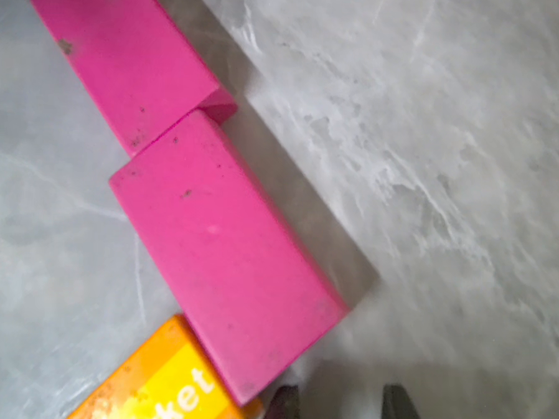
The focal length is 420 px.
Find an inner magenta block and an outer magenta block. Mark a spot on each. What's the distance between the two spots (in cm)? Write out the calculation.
Inner magenta block: pixel (231, 250), depth: about 9.7 cm
Outer magenta block: pixel (126, 45), depth: about 11.3 cm
Offset across the image: about 5.8 cm
Depth offset = 11.3 - 9.7 = 1.6 cm
Distance = sqrt(offset across the image^2 + depth offset^2) = sqrt(5.8^2 + 1.6^2) = 6.0 cm
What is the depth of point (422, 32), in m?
0.121
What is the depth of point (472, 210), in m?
0.108
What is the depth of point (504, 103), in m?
0.114
